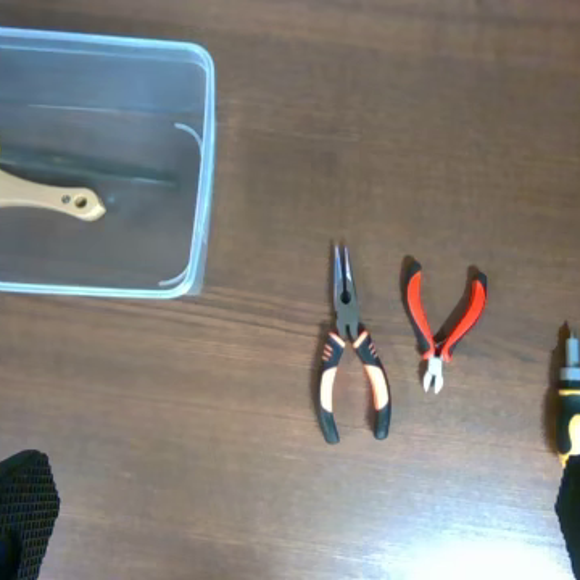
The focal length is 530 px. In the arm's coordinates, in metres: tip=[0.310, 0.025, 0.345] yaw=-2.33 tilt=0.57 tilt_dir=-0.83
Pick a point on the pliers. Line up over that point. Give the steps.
Pliers: at (352, 331)
Where the gripper would land: (289, 385)
Gap right in the image ≈ 0.052 m
Gap up in the image ≈ 0.047 m
Image right, in the arm's axes = (cos(yaw), sin(yaw)) = (cos(-2.33), sin(-2.33)) = (-0.688, -0.725)
Image up, in the arm's axes = (-sin(yaw), cos(yaw)) = (0.725, -0.688)
Move = gap right · image right + gap up · image up = 0.052 · (-0.688, -0.725) + 0.047 · (0.725, -0.688) = (-0.002, -0.070) m
New position = tip + move = (0.310, 0.025) + (-0.002, -0.070) = (0.308, -0.045) m
Distance to move = √((-0.002)² + (-0.070)²) = 0.070 m
Lined up to begin with (within 0.02 m)? 0.070 ≥ 0.02, so no
